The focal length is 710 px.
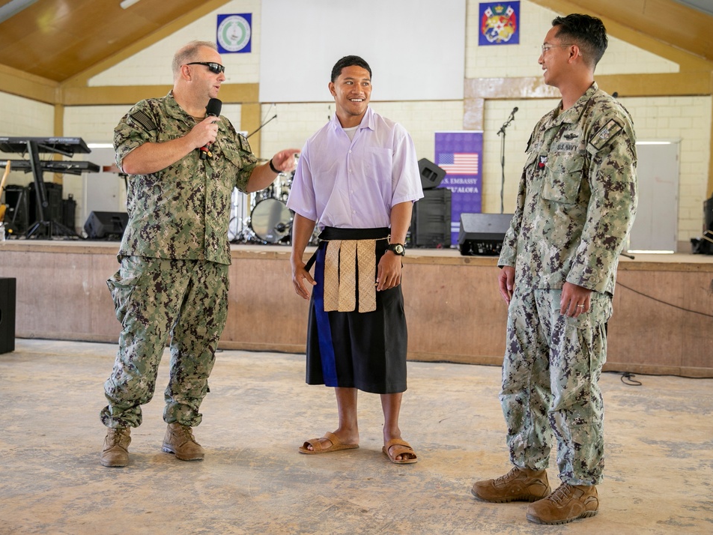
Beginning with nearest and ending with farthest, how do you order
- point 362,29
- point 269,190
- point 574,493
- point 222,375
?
1. point 574,493
2. point 222,375
3. point 269,190
4. point 362,29

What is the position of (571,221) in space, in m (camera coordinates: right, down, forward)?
(0.65, -0.14, 2.16)

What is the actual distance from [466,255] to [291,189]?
8.07 ft

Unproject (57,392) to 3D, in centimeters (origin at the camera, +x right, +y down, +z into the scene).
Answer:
(-161, 67, 386)

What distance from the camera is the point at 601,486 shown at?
246 cm

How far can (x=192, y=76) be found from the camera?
269cm

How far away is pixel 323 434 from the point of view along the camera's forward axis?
10.2ft

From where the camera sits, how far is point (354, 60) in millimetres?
2772

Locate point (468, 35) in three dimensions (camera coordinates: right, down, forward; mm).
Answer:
(1896, -3925, 12091)

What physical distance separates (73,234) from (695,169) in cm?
961

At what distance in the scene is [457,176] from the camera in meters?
12.1

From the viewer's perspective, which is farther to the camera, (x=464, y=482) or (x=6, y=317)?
(x=6, y=317)

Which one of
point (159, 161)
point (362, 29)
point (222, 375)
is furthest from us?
point (362, 29)

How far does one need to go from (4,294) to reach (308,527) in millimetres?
3836

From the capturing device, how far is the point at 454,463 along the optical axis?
272 centimetres

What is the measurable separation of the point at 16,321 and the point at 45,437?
125 inches

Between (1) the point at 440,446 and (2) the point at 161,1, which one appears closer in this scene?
(1) the point at 440,446

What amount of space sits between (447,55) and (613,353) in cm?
846

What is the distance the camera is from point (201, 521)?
2.06m

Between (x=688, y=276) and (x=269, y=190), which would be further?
(x=269, y=190)

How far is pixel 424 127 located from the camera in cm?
1219

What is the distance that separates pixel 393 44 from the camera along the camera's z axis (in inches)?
479

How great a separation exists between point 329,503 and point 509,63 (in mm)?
10873
